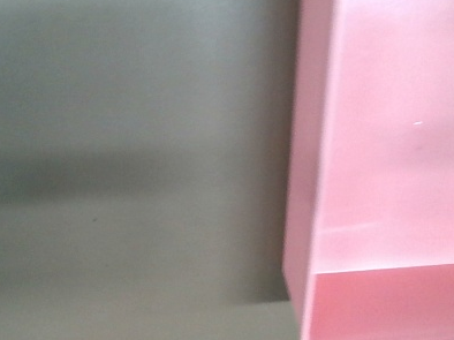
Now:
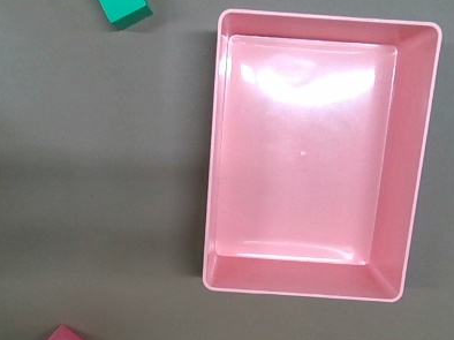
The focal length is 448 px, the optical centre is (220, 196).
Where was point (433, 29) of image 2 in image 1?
out of view
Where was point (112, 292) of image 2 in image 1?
[141, 338]
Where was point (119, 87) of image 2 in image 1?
[118, 41]
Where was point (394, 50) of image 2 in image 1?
out of view
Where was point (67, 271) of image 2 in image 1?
[72, 323]
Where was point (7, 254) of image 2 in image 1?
out of view
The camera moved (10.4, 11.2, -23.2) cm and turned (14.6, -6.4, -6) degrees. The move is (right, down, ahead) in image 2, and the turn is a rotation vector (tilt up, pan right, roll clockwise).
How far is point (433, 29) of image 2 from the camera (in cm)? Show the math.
In image 1: out of view, so can't triangulate
Depth by eye ≈ 47.6 cm
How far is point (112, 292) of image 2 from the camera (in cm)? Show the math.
In image 1: (141, 338)
Lens distortion: small
With the camera's turn undone = (141, 338) rotated by (-14.6, 6.4, 6) degrees = (163, 466)
Parallax in y = 466 - 292 = 174 px
Pixels from centre = 466 - 196 = 270 px
Depth = (focal length × move down - pixels from centre × move ahead) / parallax = (448 × 11.2 - 270 × (-23.2)) / 174 = (5017.6 - (-6264)) / 174 = 11281.6 / 174 = 64.8 cm
